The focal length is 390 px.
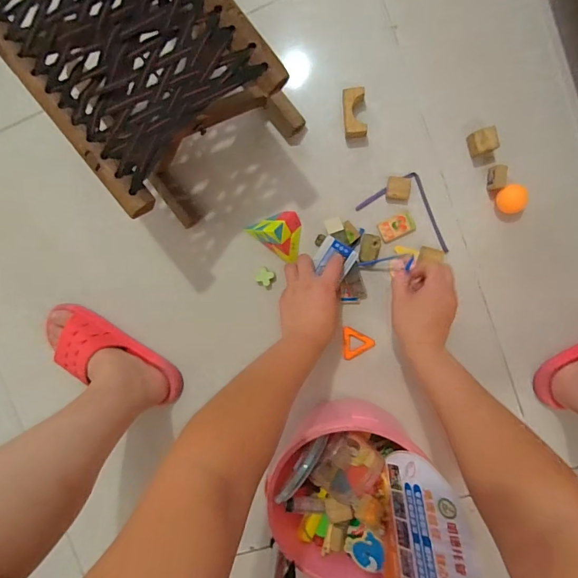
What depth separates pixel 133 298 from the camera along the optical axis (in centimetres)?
65.7

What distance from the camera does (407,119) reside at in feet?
1.89

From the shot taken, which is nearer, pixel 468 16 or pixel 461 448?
pixel 461 448

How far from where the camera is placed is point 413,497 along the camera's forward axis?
48.0cm

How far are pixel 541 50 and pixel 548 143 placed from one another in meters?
0.12

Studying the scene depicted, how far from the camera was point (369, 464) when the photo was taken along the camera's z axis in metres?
0.52

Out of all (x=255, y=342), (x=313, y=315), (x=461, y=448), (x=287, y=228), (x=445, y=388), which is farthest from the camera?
(x=255, y=342)

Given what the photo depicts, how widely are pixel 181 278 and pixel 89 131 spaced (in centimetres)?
26.6

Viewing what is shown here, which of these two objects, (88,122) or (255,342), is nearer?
(88,122)

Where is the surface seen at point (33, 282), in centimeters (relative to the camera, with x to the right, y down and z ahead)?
(-42.0, -1.1, 64.9)

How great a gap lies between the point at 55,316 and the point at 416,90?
658mm

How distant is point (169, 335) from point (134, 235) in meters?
0.17

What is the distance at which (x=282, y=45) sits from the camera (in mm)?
569

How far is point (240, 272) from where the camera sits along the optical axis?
2.062 ft

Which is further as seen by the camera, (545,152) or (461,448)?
(545,152)

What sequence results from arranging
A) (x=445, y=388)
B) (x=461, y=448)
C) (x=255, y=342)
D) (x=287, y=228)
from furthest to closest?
(x=255, y=342), (x=287, y=228), (x=445, y=388), (x=461, y=448)

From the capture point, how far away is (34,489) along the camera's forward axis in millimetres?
363

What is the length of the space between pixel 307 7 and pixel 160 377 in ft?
1.94

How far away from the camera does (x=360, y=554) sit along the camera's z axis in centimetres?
51.5

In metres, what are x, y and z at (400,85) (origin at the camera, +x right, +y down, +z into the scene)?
(0.163, -0.297, 0.576)

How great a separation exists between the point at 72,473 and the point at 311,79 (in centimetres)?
58.1

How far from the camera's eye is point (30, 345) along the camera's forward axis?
0.68 m

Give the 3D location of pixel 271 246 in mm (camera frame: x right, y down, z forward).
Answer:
(-26, -65, 602)
